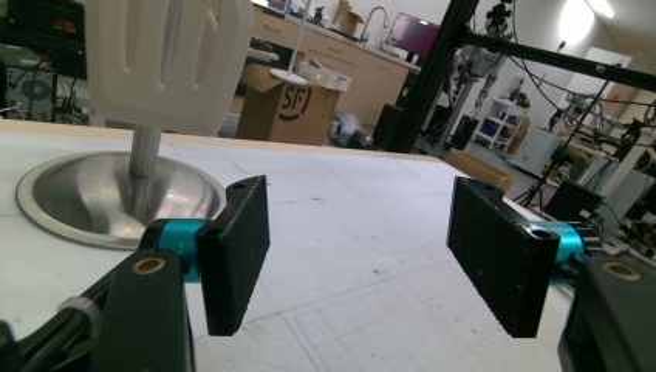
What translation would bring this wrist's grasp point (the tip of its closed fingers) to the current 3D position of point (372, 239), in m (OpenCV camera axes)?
(0.035, 0.048, 0.231)

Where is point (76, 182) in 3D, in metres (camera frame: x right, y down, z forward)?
(-0.190, -0.003, 0.251)

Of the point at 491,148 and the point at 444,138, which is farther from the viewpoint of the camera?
the point at 491,148

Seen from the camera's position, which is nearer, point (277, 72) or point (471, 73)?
point (277, 72)

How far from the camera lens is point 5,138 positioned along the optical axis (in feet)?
0.940

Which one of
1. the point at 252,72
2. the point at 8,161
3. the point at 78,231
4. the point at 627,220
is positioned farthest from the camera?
the point at 627,220

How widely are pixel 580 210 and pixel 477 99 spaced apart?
5.022ft

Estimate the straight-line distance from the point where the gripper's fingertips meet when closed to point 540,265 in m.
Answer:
0.057

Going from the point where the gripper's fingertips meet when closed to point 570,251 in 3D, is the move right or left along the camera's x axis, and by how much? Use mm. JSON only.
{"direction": "right", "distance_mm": 43}

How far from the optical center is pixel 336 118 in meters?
2.678

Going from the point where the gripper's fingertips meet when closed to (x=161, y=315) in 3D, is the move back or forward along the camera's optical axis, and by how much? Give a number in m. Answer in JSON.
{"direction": "back", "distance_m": 0.061}

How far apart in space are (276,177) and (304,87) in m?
1.558

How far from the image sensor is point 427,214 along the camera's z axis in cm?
45.8

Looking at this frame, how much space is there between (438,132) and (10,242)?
3.673 metres

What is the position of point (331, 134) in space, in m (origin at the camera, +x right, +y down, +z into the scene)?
(0.027, -0.411, 2.690)

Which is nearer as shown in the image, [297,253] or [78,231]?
[78,231]

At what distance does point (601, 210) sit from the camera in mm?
2688

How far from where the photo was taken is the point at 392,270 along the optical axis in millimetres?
307

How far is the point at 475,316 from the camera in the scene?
0.936ft

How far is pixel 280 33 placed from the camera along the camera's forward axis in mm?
2593

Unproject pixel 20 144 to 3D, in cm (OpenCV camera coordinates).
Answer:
(-26.4, -3.5, 28.6)

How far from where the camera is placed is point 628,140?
3.107 m

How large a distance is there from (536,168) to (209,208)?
4813 mm

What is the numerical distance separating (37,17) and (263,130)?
1.641m

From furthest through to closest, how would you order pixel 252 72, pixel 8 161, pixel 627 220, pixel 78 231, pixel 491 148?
1. pixel 491 148
2. pixel 627 220
3. pixel 252 72
4. pixel 8 161
5. pixel 78 231

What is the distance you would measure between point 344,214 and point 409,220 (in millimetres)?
95

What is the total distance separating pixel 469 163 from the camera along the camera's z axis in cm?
229.5
